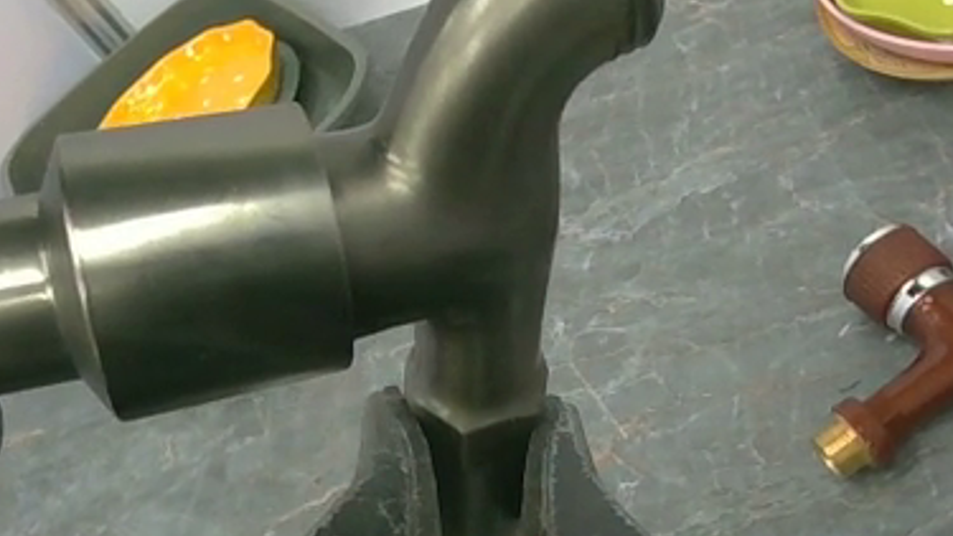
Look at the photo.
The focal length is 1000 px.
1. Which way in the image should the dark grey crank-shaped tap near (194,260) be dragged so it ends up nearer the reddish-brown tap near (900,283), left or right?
right
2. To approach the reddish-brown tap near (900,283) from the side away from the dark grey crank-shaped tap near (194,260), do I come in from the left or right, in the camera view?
right
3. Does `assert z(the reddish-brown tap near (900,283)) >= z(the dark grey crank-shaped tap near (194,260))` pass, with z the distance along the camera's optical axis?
yes
